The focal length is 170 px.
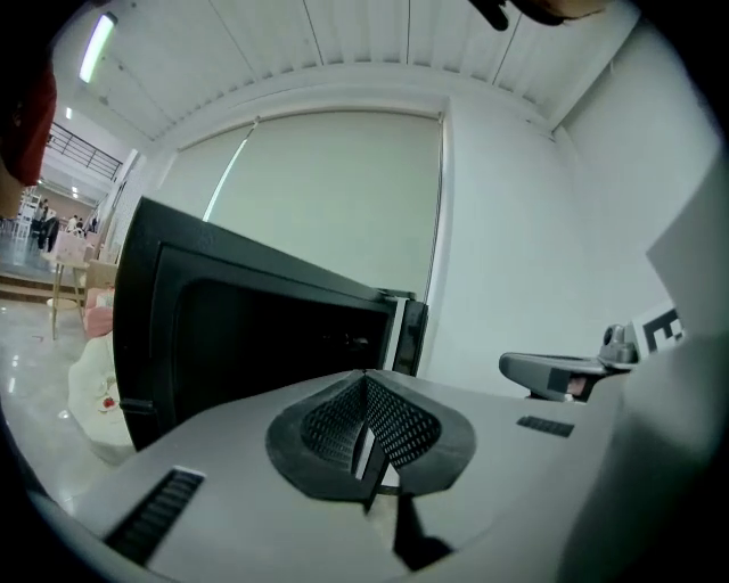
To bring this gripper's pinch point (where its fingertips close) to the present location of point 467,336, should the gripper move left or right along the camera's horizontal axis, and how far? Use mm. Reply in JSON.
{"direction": "right", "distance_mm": 417}

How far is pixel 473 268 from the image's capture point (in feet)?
2.19

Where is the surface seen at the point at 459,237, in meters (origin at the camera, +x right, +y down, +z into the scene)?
(0.426, -0.239, 0.695)

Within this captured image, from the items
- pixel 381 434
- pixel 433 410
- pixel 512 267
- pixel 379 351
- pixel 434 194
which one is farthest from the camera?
pixel 434 194

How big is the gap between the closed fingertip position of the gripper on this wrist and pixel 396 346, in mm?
229

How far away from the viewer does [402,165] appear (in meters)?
0.98

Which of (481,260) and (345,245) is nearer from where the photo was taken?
(481,260)

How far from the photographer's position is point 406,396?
0.08m

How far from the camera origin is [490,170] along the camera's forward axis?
0.70 metres

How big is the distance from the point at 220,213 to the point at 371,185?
1.18 m

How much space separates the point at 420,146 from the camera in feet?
3.24

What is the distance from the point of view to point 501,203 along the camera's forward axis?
67.6 centimetres

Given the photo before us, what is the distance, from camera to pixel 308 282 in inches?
5.79

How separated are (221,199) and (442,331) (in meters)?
1.78

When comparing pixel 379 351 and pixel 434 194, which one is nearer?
pixel 379 351

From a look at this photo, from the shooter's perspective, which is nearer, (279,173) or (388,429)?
(388,429)

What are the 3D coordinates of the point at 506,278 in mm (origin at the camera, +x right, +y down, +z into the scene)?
(629, -54, 636)

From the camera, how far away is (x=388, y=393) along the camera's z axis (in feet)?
0.28

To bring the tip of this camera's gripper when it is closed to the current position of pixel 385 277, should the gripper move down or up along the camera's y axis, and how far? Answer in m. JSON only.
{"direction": "up", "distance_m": 0.125}

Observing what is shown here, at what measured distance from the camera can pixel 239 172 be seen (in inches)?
42.47

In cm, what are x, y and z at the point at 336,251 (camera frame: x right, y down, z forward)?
(-15.7, -22.3, 94.4)

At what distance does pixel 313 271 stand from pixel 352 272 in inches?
30.55

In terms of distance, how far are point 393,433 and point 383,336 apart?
25.6cm

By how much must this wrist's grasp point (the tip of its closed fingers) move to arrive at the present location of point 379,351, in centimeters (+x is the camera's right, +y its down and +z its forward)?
(2.3, 6.8, 22.1)

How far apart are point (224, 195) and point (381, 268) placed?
1.40 m

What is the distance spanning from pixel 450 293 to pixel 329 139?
1379 millimetres

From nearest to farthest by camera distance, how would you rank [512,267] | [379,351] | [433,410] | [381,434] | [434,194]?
[433,410] < [381,434] < [379,351] < [512,267] < [434,194]
